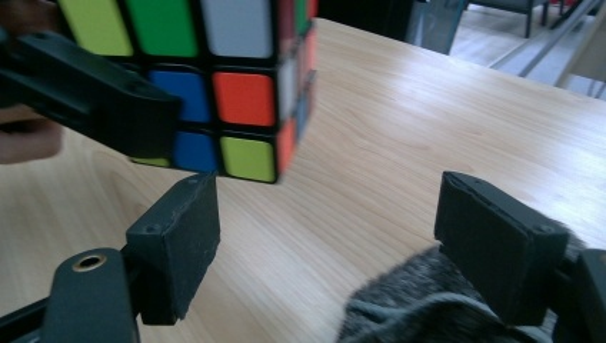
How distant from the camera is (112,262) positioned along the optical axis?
69 millimetres

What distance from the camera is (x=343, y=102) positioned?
354 millimetres

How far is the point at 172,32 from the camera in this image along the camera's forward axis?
0.06m

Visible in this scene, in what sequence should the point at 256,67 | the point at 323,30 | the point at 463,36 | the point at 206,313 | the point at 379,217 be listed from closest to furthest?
the point at 256,67 → the point at 206,313 → the point at 379,217 → the point at 323,30 → the point at 463,36

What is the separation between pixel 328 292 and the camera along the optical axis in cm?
18.0

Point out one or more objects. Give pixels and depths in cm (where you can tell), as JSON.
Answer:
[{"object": "grey cloth", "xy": [420, 300]}, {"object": "cube", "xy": [215, 79], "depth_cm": 6.7}]

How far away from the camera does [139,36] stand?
6.4cm

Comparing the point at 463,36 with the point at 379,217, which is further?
the point at 463,36

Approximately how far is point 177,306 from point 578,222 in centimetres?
27.5

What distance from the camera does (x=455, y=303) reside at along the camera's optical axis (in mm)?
121

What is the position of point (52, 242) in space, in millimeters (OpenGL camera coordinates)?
(-164, -47, -202)

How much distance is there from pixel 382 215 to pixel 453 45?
104.83 inches

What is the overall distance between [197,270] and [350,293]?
0.11 m

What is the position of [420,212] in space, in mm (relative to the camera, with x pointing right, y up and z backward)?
(88, -30, -229)

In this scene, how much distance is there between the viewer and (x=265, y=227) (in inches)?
8.46

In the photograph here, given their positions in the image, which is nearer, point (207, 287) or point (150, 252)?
point (150, 252)

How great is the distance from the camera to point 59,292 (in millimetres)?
60

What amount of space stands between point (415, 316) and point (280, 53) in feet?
0.37
